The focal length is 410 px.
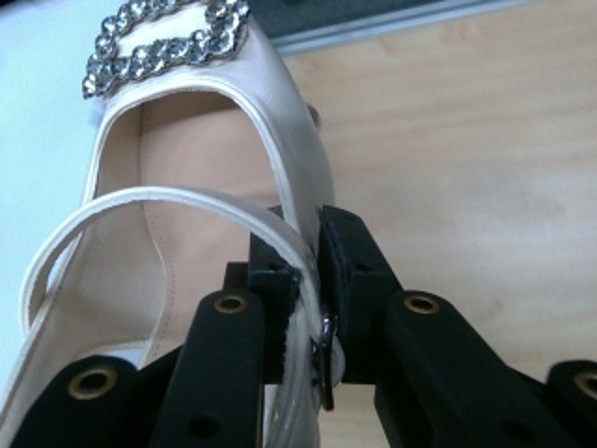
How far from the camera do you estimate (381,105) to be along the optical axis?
0.350 meters

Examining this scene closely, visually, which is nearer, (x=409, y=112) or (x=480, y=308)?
(x=480, y=308)

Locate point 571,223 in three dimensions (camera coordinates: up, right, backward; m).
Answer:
(0.001, 0.175, -0.276)

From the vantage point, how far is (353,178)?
33.2cm

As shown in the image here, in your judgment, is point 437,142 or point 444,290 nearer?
point 444,290

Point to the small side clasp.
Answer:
[325, 348]

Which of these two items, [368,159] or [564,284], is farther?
[368,159]

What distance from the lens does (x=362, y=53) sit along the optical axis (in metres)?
0.377

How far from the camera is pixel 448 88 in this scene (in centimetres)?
33.8

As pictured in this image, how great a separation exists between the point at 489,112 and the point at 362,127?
3.73 inches

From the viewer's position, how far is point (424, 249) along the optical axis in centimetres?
29.6

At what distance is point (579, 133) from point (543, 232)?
0.077m

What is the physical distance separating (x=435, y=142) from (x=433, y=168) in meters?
0.023

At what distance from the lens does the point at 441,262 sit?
0.289 meters

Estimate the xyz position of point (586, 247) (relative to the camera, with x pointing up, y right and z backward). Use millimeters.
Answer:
(-15, 179, -269)

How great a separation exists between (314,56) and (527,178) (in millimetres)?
216

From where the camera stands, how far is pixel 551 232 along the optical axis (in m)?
0.277

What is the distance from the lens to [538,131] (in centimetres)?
30.4
